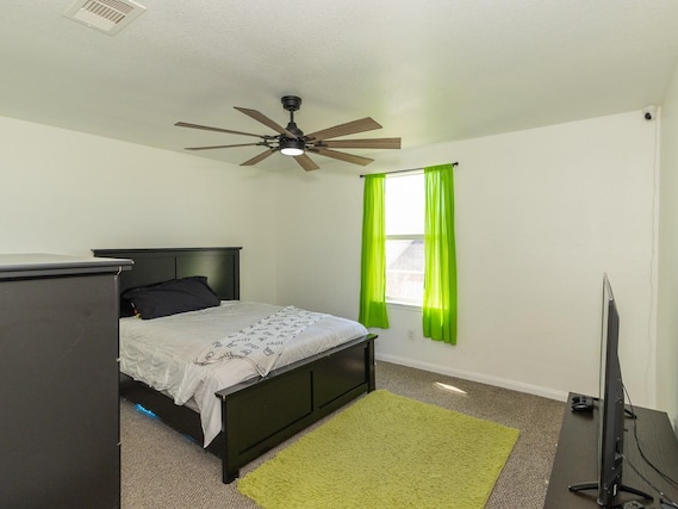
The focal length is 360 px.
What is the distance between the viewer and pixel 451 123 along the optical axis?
3.14 meters

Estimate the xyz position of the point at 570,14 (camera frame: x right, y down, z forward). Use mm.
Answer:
(1082, -1120, 1653)

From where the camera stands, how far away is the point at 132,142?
3785mm

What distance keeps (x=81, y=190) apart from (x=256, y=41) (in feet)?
8.61

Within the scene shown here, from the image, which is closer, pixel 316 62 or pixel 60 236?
pixel 316 62

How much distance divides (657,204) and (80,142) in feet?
16.5

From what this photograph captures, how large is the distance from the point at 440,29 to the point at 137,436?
3.23 metres

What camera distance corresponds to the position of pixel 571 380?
3.11 meters

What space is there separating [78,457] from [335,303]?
3862mm

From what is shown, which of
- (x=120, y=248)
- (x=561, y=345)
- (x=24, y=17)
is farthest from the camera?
(x=120, y=248)

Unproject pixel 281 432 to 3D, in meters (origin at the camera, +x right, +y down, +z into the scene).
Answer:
(-0.39, 1.22, 2.47)

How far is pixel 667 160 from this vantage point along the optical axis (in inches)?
94.1

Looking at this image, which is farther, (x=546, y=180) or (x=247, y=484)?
(x=546, y=180)

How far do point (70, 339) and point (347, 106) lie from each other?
243 centimetres

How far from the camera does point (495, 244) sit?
345cm

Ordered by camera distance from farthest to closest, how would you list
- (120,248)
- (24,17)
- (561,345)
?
(120,248), (561,345), (24,17)

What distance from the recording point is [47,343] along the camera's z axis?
82cm

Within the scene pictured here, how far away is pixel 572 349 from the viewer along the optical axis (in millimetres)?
3094

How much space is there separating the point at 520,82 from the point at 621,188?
1.35 metres

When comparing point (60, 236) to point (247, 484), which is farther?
point (60, 236)

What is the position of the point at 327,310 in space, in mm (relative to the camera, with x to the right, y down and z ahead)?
(-154, 745, 4766)

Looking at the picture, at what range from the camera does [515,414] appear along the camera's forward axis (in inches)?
113

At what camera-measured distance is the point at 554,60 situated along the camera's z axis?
206 cm
